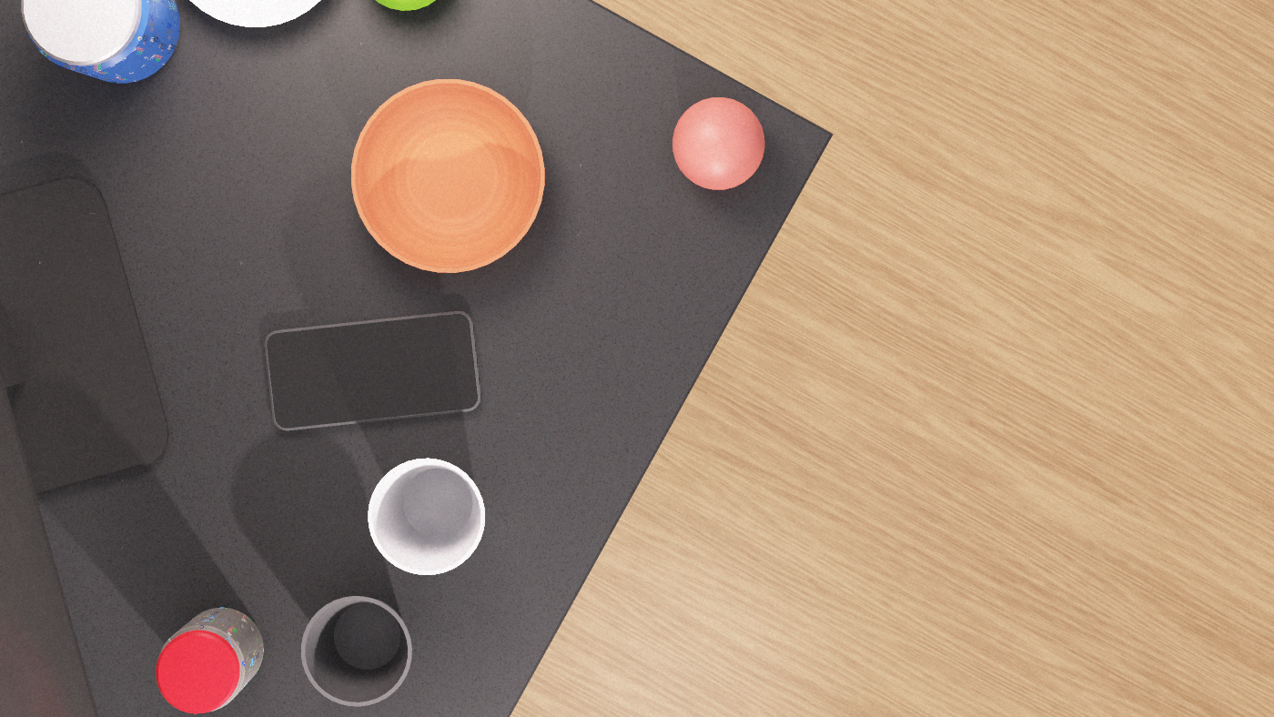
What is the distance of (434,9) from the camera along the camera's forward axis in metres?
1.89

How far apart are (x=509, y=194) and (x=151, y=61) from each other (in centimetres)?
27.3

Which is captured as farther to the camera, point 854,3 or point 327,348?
point 854,3

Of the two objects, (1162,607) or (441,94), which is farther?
(1162,607)

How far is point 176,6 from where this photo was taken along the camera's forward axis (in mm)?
1876

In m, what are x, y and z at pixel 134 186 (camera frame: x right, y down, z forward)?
(-0.369, -0.127, 1.890)

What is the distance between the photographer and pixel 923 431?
2.85 meters

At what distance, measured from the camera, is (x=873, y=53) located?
2829 millimetres

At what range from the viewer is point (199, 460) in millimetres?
1899

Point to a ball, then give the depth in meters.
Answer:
[718, 143], 1.822 meters

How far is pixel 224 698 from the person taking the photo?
1789mm

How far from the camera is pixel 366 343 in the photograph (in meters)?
1.89

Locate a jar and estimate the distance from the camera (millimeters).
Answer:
[209,661], 1788 millimeters

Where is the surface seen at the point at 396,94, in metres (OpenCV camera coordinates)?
(-0.172, -0.189, 1.845)

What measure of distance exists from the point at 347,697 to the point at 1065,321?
4.082 ft

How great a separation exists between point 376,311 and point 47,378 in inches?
9.64

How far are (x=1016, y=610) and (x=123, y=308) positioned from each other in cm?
129.4

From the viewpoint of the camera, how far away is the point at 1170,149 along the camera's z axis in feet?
9.29

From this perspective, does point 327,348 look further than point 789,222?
No
